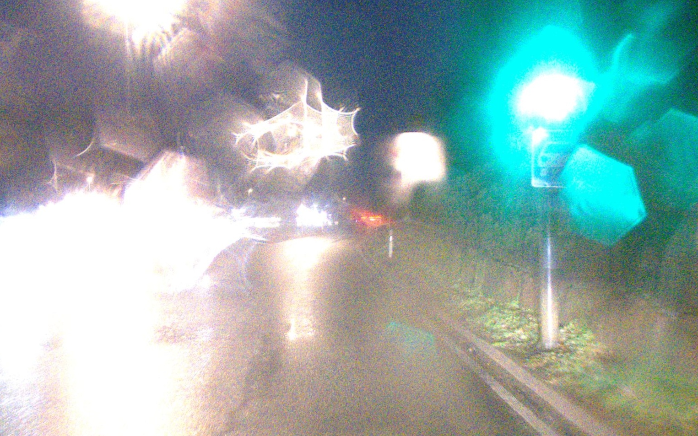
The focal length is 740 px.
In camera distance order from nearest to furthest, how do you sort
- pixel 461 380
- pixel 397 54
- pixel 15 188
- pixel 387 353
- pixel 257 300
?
pixel 461 380 → pixel 387 353 → pixel 257 300 → pixel 15 188 → pixel 397 54

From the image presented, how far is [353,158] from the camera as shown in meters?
22.9

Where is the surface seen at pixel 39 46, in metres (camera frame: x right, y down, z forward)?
(-7.22, -3.82, 17.10)

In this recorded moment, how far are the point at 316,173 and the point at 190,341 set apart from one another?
60.0 meters

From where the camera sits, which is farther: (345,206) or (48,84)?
(345,206)

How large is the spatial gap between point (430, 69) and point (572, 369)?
53.3 feet

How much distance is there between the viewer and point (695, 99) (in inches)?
256

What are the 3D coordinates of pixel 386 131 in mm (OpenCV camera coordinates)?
(1147, -2534, 22758)

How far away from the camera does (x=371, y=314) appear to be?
12.4 metres

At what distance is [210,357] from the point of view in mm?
8252

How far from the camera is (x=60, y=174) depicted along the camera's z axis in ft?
57.4

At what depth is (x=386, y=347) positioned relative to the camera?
29.4ft

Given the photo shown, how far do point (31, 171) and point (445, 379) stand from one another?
13.3 m

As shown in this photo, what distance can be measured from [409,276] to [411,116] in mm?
5754

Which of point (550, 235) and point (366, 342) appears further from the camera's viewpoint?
point (550, 235)

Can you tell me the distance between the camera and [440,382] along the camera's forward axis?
7311 millimetres

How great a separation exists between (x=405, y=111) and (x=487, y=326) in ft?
44.1

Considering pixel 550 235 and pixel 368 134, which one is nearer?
pixel 550 235

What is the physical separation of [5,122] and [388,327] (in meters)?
11.1

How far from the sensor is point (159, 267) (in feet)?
70.4

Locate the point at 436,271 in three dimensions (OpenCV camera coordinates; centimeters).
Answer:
(220, 127, 1853)

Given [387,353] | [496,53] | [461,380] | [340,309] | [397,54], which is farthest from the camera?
[397,54]

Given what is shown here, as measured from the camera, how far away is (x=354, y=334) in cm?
1006
